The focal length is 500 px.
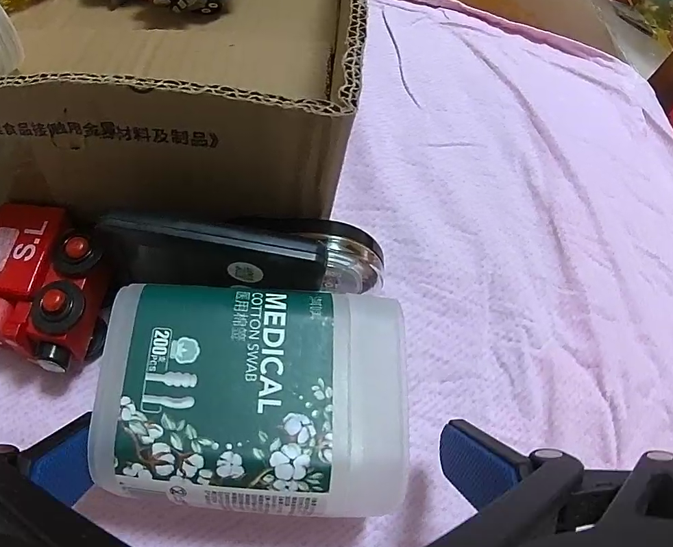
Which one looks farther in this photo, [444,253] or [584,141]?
[584,141]

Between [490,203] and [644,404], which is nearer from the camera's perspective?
[644,404]

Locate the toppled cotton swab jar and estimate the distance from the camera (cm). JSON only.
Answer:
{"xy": [251, 402], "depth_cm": 12.3}

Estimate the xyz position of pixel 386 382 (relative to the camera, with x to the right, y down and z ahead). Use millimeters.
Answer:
(14, 29, 132)

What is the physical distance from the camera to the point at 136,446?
113 mm

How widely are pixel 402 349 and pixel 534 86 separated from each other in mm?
234

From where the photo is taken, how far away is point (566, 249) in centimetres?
22.3

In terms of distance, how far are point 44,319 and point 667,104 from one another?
1.849 ft

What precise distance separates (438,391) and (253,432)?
82mm

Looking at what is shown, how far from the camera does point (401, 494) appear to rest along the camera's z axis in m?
0.12

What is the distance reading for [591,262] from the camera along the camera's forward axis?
0.22 metres

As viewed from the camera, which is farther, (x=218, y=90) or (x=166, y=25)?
(x=166, y=25)

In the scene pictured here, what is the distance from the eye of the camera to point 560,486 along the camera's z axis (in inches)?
3.06

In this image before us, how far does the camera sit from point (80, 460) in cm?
10.8

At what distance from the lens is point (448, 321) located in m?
0.19

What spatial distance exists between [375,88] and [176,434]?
0.21 meters

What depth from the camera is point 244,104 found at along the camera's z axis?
12.5 centimetres

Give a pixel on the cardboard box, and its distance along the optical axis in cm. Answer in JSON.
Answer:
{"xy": [77, 134], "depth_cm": 13.3}

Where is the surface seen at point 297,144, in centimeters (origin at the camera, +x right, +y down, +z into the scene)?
(-1.0, -3.5, 13.7)
